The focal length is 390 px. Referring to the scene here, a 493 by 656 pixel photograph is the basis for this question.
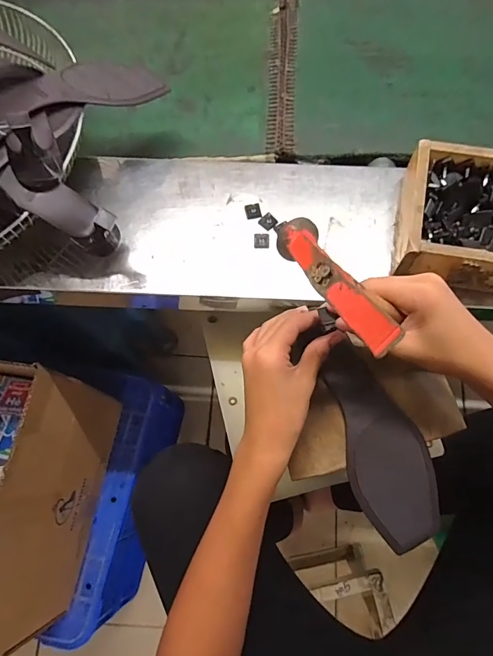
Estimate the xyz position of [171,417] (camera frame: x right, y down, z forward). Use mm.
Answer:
(-205, 253, 1080)

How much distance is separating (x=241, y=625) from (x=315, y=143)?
59.7 centimetres

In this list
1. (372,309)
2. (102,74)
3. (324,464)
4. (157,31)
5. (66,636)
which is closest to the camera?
(372,309)

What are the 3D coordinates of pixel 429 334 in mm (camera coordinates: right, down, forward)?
(149, 7, 311)

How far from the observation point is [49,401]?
24.64 inches

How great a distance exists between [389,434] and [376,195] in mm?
312

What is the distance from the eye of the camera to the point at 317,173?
1.744ft

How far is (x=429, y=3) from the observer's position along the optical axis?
0.654 m

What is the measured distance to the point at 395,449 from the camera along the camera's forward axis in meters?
0.376

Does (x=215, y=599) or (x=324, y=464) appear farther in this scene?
(x=324, y=464)

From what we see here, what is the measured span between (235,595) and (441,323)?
29.6 cm

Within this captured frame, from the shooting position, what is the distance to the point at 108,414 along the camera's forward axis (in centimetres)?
88.6

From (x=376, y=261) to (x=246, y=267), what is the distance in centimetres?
16.0

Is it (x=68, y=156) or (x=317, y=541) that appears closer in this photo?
(x=68, y=156)

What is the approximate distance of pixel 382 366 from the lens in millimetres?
398

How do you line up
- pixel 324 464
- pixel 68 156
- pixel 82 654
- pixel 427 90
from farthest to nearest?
pixel 82 654
pixel 427 90
pixel 68 156
pixel 324 464

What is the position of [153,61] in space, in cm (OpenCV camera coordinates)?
(-14.5, -41.9, 65.7)

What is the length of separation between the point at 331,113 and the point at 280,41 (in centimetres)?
15.5

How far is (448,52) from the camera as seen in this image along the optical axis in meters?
0.610

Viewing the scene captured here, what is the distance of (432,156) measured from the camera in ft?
1.518

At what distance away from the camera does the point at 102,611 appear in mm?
836

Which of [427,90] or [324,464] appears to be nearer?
[324,464]

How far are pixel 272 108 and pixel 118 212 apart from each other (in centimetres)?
28.4
